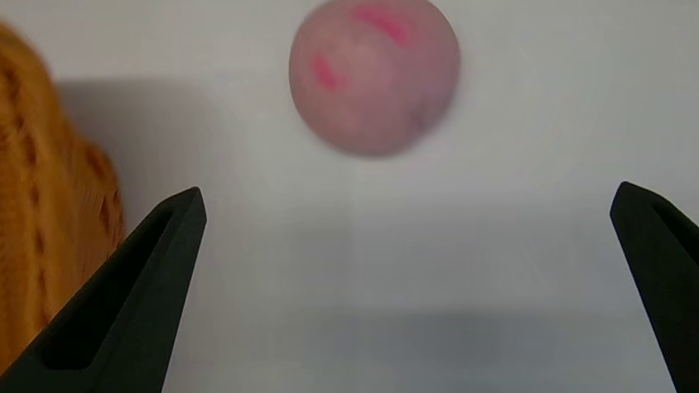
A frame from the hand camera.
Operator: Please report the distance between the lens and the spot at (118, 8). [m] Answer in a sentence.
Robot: The picture puts the spot at (118, 8) at a depth of 0.259 m.
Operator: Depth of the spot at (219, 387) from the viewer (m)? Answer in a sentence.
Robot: The spot at (219, 387) sits 0.260 m from the camera.
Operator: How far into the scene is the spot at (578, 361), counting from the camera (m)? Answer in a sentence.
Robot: From where the picture was taken, the spot at (578, 361) is about 0.242 m away.
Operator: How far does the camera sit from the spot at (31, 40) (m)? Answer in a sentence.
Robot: The range from the camera to the spot at (31, 40) is 0.263 m.
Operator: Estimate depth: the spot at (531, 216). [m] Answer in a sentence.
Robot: Along the camera's viewing axis, the spot at (531, 216) is 0.242 m out.
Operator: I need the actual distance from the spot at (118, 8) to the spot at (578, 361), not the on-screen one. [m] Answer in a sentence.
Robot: A string stretched from the spot at (118, 8) to the spot at (578, 361) would measure 0.273 m.
